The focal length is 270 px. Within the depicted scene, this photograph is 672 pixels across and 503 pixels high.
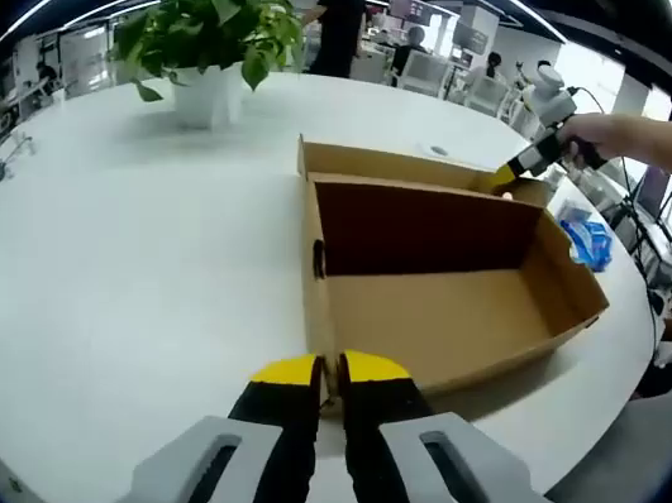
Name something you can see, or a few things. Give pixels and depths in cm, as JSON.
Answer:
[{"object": "brown cardboard shoe box", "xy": [448, 312], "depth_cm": 23.3}, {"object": "round white table", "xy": [106, 263], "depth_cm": 20.6}, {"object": "potted green plant", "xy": [210, 42], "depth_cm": 27.1}]

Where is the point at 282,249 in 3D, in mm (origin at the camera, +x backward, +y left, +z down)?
(-265, 53, -2)

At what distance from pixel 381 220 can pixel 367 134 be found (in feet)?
1.141

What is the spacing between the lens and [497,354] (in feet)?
0.679

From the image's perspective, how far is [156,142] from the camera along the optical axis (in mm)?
375

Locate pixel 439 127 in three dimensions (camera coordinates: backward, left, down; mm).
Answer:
(-643, -290, -340)

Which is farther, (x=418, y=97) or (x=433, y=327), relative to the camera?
(x=418, y=97)

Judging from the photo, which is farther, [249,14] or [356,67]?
[356,67]

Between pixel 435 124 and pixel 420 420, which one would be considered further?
pixel 435 124

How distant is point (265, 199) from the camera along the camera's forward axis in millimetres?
313

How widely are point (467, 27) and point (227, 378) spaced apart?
3.992 meters

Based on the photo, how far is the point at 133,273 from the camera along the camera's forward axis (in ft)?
0.684

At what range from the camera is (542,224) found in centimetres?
25.4

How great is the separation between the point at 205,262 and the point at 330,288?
123 millimetres

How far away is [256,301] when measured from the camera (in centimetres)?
22.2

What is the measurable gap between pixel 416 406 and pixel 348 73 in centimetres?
295.9

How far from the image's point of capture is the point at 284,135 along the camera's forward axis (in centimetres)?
43.7

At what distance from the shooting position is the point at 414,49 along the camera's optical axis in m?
1.950
